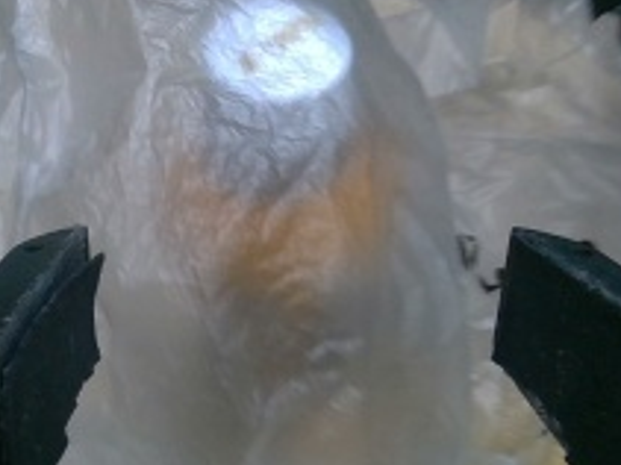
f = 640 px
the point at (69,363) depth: 8.6 cm
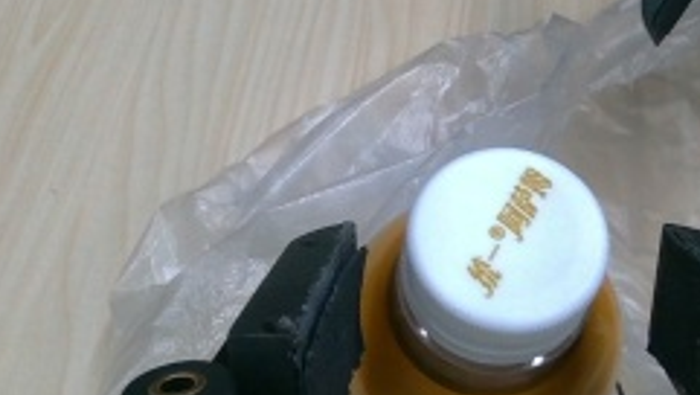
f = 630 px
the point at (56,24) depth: 34.3 cm
